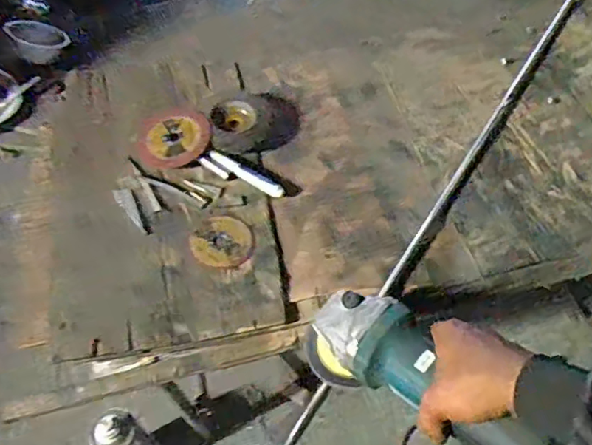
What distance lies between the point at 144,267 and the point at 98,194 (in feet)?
0.36

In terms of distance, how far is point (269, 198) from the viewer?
683mm

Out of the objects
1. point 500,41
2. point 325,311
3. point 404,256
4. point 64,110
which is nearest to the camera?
point 325,311

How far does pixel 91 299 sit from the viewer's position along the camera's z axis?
0.58 m

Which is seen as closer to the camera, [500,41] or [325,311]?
[325,311]

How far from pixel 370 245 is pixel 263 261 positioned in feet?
0.41

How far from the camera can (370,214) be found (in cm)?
68.4

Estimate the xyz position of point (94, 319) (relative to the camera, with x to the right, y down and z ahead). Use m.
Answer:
(-0.196, 0.095, 0.564)

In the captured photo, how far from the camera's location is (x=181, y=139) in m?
0.70

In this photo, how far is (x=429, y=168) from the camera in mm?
715

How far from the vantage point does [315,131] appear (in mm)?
748

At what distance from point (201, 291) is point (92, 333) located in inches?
4.61

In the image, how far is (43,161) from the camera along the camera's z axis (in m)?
0.69

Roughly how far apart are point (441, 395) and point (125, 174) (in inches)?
17.02

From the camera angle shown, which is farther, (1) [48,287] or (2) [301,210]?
(2) [301,210]

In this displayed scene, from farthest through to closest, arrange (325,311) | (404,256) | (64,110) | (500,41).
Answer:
(500,41)
(64,110)
(404,256)
(325,311)

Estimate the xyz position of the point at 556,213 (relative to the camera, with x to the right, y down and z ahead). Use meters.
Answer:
(0.303, -0.011, 0.674)

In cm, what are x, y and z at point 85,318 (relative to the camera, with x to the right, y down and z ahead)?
(-20.5, 9.4, 56.3)

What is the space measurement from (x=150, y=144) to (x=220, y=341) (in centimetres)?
25.6

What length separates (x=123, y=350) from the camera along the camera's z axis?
1.848 ft

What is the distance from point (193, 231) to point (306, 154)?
17.7cm

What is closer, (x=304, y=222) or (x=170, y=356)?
(x=170, y=356)

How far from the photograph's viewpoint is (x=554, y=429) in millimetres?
412
